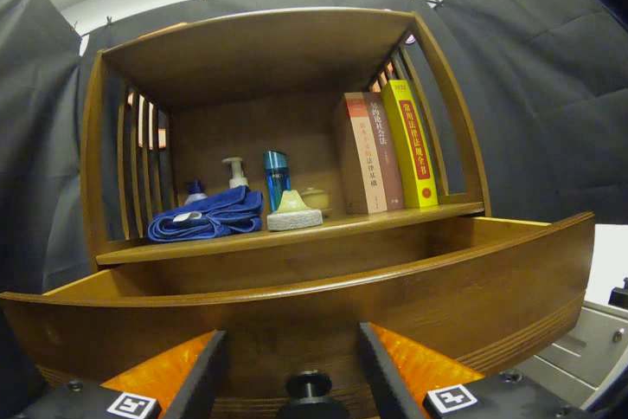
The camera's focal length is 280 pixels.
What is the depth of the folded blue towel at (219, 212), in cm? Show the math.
Real size ≈ 21.0 cm
Opposite edges: (149, 223), (261, 206)
Size in the image = √((261 - 149)² + (223 - 206)²) = 113 px
Depth = focal length · real size / size in the image = 280 · 21.0 / 113 = 52.0 cm
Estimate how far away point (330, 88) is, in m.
0.72
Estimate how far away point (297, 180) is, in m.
0.74
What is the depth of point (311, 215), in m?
0.40
